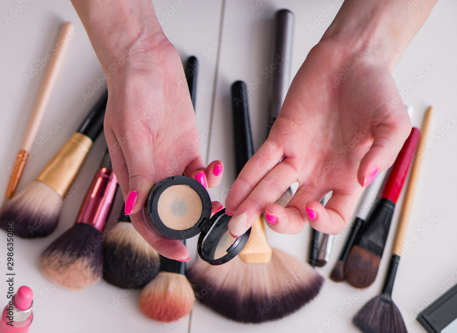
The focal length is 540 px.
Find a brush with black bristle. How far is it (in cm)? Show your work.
Position in the image: (254, 258)
Endpoints: (236, 83), (260, 320)
Apparent span = sqrt((260 - 236)^2 + (320 - 83)^2) = 238 px
Actual span: about 18.0 cm
Depth = focal length * actual span / apparent span = 540 * 18.0 / 238 = 40.8 cm
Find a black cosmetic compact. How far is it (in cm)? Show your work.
Position in the image: (191, 219)
Endpoints: (151, 188), (237, 253)
Apparent span = sqrt((237 - 151)^2 + (253 - 188)^2) = 108 px
Actual span: about 6.8 cm
Depth = focal length * actual span / apparent span = 540 * 6.8 / 108 = 34.0 cm
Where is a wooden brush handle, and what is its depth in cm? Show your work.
Position in the image: (412, 186)
Endpoints: (397, 254), (430, 106)
Apparent span = sqrt((430 - 397)^2 + (254 - 106)^2) = 152 px
Actual span: about 12.6 cm
Depth = focal length * actual span / apparent span = 540 * 12.6 / 152 = 44.8 cm
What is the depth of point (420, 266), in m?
0.44
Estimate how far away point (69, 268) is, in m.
0.39
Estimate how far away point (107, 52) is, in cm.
38.1
